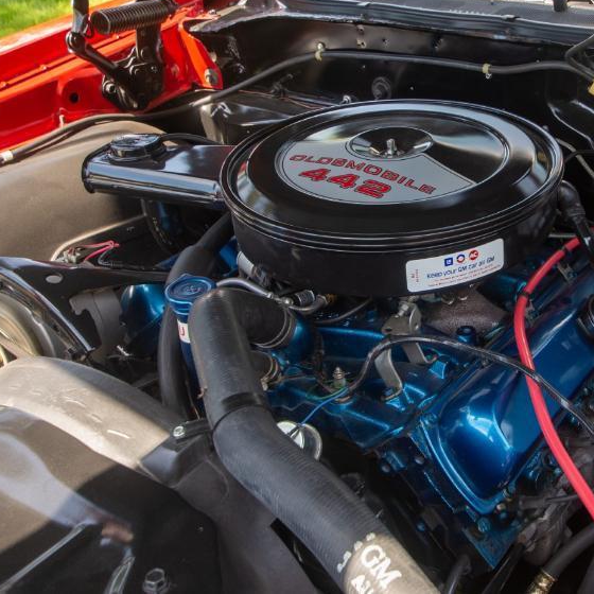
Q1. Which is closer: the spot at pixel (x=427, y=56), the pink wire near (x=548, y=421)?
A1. The pink wire near (x=548, y=421).

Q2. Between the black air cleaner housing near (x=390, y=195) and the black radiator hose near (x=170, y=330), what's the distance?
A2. 0.36 m.

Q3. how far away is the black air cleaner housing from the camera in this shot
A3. 1.34 m.

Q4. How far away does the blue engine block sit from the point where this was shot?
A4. 1.33 m.

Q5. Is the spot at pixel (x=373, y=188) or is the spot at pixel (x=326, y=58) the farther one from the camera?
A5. The spot at pixel (x=326, y=58).

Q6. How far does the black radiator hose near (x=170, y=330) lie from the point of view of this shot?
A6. 1.44 m.

